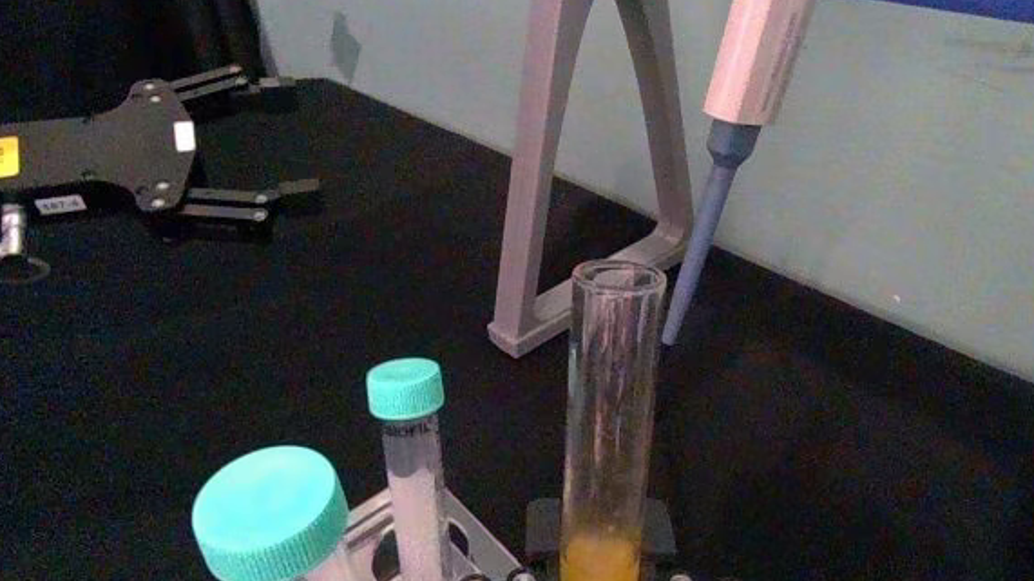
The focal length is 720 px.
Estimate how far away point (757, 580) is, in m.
0.285
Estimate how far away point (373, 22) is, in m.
0.713
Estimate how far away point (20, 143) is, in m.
0.317
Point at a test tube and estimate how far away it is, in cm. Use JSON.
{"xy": [614, 339], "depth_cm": 12.1}
